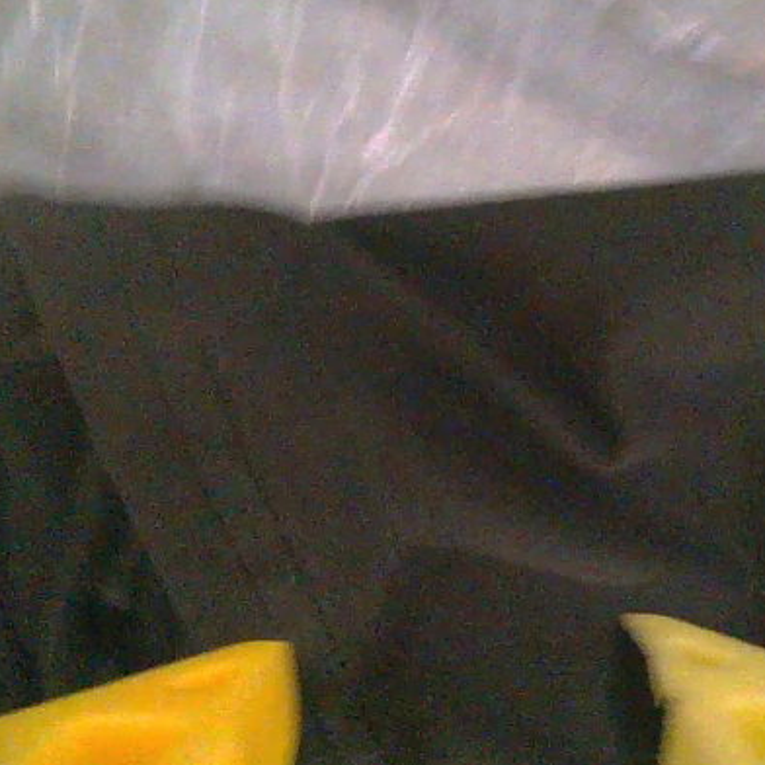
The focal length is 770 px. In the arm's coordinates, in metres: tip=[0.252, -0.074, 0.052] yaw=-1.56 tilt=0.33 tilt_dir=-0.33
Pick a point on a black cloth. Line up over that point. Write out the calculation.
Black cloth: pixel (414, 445)
Spot straight below the gripper: (424, 537)
Gap right in the image ≈ -0.002 m
Gap up in the image ≈ 0.016 m
Image right, in the arm's axes = (cos(yaw), sin(yaw)) = (cos(-1.56), sin(-1.56)) = (0.011, -1.000)
Image up, in the arm's axes = (-sin(yaw), cos(yaw)) = (1.000, 0.011)
Move = gap right · image right + gap up · image up = -0.002 · (0.011, -1.000) + 0.016 · (1.000, 0.011) = (0.016, 0.002) m
New position = tip + move = (0.252, -0.074) + (0.016, 0.002) = (0.268, -0.072) m
Distance to move = √(0.016² + 0.002²) = 0.016 m
Lined up before moving (within 0.02 m)? 0.016 < 0.02, so yes
